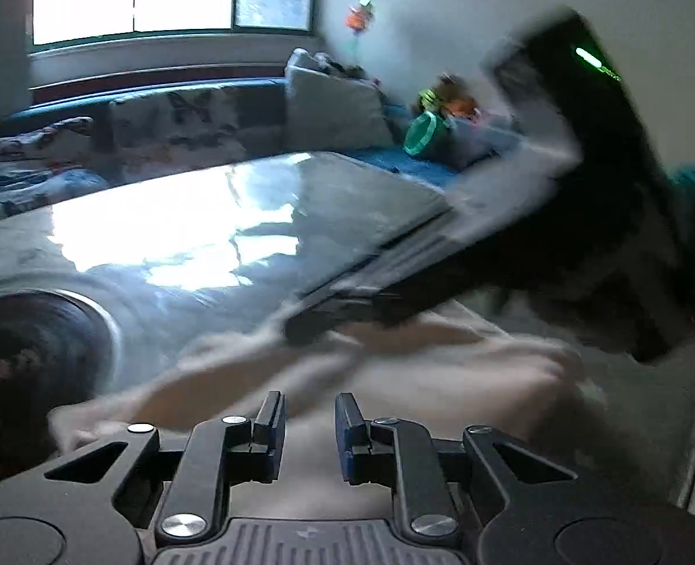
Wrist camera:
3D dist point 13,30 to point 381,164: 1.9 m
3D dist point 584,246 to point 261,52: 3.0 m
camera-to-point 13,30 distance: 1.2 m
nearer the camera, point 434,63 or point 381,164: point 381,164
